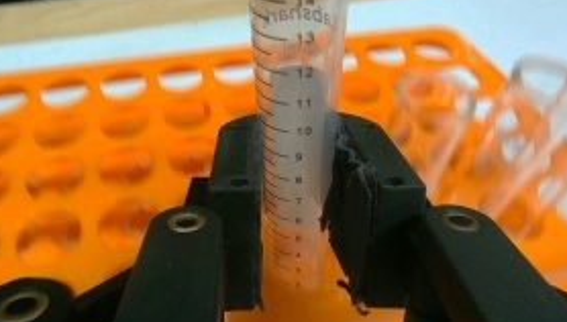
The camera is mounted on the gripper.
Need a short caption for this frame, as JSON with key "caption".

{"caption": "Black gripper jaws holding a clear graduated tube upright"}

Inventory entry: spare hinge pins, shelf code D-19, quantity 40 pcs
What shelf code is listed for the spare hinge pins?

The spare hinge pins are listed under shelf code D-19.

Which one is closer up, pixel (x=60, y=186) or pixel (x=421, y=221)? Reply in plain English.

Pixel (x=421, y=221) is in front.

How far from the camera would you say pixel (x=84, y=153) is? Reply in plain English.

The depth is 14.6 centimeters.

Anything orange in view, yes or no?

Yes, there is.

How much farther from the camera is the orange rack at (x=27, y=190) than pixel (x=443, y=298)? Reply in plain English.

That's about 7.0 centimeters.

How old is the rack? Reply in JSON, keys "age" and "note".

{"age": null, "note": "can't tell the rack's age from a photo"}

